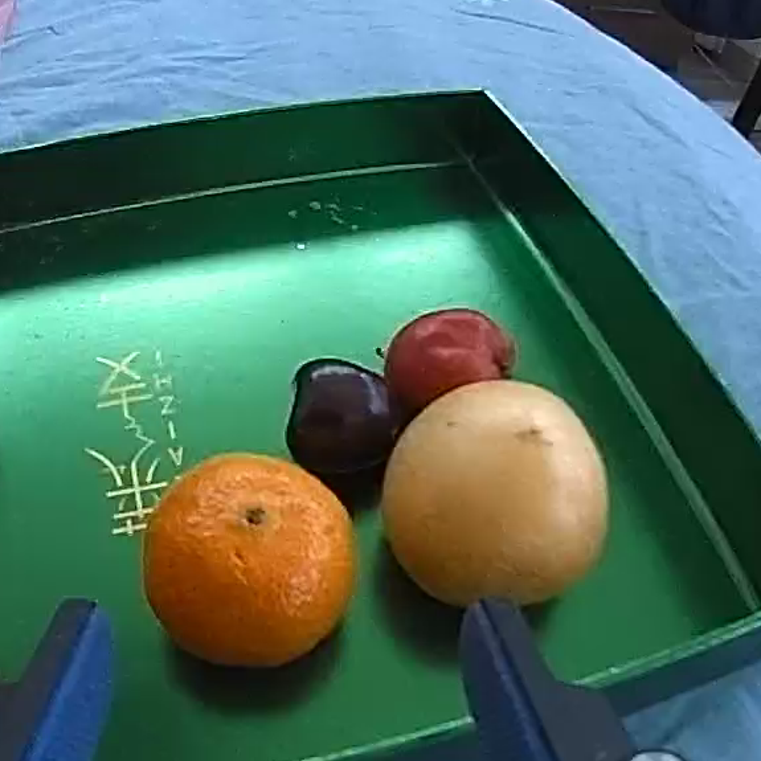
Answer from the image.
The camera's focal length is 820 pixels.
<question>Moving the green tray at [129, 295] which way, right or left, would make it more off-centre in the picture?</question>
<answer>Left.</answer>
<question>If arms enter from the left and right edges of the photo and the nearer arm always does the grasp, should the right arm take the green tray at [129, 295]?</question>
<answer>No.</answer>
